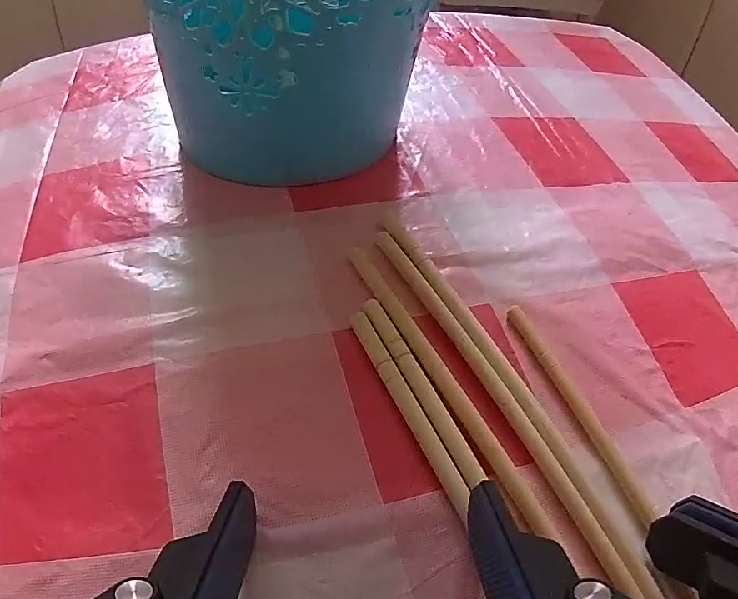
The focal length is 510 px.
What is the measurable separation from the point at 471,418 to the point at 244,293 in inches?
3.24

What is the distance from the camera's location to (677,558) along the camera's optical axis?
10.8 centimetres

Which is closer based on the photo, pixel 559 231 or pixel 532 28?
pixel 559 231

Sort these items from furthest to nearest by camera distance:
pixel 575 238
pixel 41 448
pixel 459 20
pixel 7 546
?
pixel 459 20
pixel 575 238
pixel 41 448
pixel 7 546

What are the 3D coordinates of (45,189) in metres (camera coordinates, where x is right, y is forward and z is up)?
(-0.142, 0.192, 0.053)

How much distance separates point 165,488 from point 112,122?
0.19m

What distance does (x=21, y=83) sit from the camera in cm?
25.3

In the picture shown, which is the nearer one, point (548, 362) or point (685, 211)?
point (548, 362)

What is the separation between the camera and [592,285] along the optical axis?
183 mm

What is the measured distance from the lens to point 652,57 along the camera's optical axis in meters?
0.34

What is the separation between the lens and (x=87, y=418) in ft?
0.43

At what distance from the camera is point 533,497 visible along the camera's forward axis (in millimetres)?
129

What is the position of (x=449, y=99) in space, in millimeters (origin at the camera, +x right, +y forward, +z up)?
(43, 256, 107)

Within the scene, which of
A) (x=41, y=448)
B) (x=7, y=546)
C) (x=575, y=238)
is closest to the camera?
(x=7, y=546)

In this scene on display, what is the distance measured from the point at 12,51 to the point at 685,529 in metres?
1.17

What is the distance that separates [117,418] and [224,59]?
11.9 centimetres

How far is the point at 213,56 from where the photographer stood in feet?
0.50

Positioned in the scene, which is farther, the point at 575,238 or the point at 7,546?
the point at 575,238

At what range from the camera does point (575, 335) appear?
6.58 inches

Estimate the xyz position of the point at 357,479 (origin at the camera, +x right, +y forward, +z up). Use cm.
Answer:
(-0.3, 13.0, -4.7)

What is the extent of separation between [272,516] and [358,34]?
5.81 inches

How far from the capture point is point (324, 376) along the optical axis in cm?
14.9

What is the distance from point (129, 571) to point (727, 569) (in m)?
0.15
